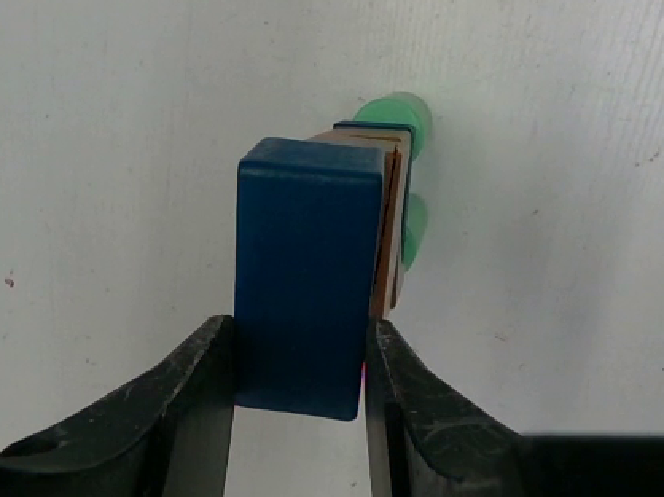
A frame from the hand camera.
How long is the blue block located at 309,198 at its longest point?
It's about 61 millimetres long.
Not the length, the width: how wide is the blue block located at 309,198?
Looks like 30 millimetres.
